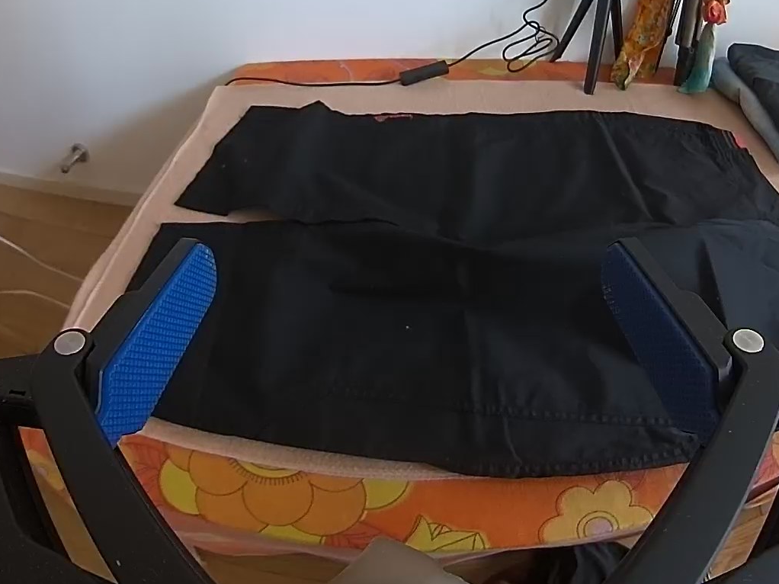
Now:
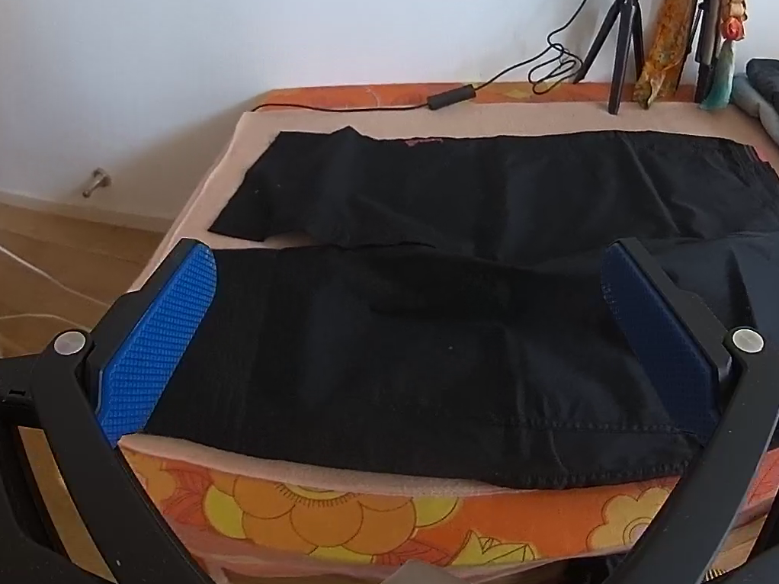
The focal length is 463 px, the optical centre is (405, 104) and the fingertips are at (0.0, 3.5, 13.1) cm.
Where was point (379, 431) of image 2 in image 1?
[332, 410]
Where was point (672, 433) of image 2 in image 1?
[633, 425]
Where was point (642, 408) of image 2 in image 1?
[603, 398]
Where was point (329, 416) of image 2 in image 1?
[284, 394]
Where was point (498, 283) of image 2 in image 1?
[460, 264]
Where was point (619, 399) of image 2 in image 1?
[579, 388]
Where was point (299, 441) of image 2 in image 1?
[254, 419]
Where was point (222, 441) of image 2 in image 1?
[180, 416]
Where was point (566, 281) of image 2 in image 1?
[528, 265]
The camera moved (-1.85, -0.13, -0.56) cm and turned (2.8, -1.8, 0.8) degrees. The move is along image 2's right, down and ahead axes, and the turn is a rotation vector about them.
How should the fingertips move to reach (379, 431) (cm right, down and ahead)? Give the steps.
Match in image 1: (332, 410)
Lens distortion: too large to triangulate
Depth by eye ≈ 23.5 cm
Right of the camera ≈ -1.6 cm
Down from the camera ≈ 20.2 cm
From the fingertips = (right, down, depth) - fingertips = (-1.6, 20.2, 23.5) - (0.0, 3.5, 13.1) = (-1.6, 16.7, 10.4) cm
Would closing now pinch that exact spot? no
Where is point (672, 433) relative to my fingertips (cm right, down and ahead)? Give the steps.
Match in image 1: (633, 425)
Lens distortion: too large to triangulate
Depth by eye ≈ 20.0 cm
Right of the camera ≈ 16.9 cm
Down from the camera ≈ 20.8 cm
From the fingertips = (right, down, depth) - fingertips = (16.9, 20.8, 20.0) - (0.0, 3.5, 13.1) = (16.9, 17.3, 6.9) cm
Would closing now pinch that exact spot? no
